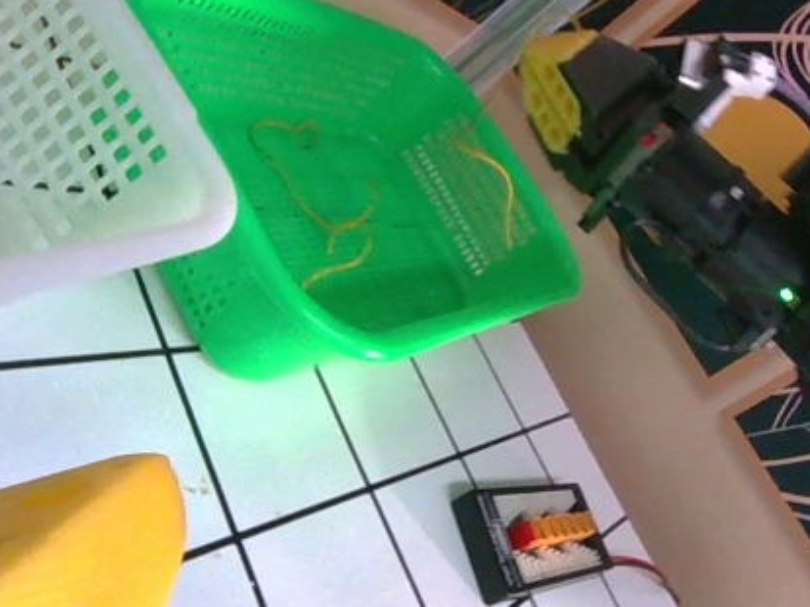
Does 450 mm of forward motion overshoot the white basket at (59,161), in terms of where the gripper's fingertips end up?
Yes.
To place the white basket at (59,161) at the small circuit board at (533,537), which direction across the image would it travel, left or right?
right
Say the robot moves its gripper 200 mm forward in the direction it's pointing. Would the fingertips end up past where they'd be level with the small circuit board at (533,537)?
No.
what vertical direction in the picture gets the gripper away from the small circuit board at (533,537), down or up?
up
